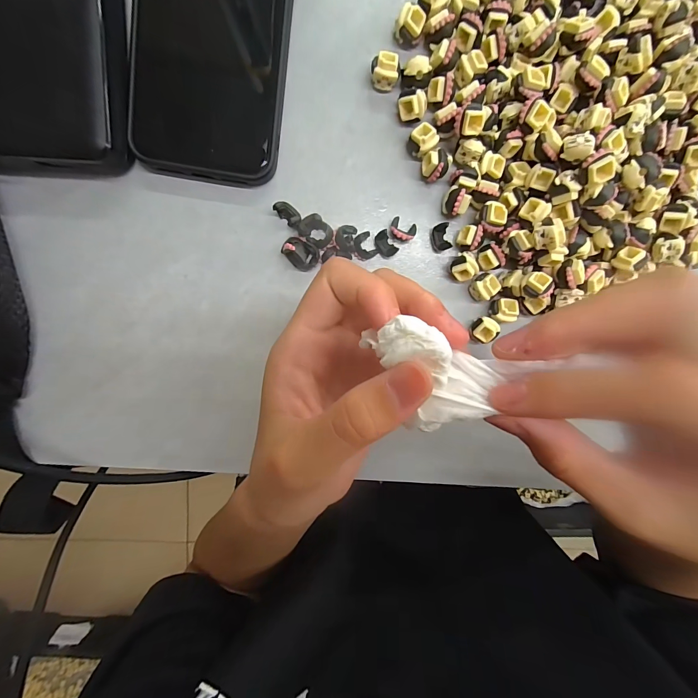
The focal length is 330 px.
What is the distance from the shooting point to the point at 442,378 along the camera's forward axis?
0.11 meters

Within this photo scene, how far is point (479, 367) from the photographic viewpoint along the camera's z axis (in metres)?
0.12

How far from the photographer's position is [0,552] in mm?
1188

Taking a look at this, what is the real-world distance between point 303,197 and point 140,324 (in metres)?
0.12

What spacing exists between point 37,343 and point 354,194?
206 mm

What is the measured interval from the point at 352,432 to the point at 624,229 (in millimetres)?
198

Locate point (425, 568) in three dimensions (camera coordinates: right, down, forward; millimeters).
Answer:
(59, 168, 261)

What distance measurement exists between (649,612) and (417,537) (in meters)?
0.15

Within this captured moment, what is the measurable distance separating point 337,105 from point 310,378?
0.541 ft

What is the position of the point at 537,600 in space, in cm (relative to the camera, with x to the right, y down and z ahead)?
(12.7, 16.9, 22.6)

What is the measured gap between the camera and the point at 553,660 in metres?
0.21

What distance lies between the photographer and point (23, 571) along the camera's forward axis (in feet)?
4.06

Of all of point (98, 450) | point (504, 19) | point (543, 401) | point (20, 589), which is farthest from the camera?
point (20, 589)

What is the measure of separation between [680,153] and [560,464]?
201 mm

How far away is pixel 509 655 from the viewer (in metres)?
0.22

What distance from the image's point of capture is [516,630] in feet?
0.73

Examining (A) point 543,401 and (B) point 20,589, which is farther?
(B) point 20,589

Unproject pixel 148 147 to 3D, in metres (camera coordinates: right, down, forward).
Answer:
(-0.109, -0.110, 0.183)

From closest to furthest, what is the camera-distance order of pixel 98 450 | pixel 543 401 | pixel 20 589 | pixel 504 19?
pixel 543 401 → pixel 504 19 → pixel 98 450 → pixel 20 589

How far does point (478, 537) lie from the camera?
260 mm

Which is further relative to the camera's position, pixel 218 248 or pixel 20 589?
pixel 20 589

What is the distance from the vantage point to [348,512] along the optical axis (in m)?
0.28

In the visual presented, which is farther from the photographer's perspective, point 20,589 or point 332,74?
point 20,589
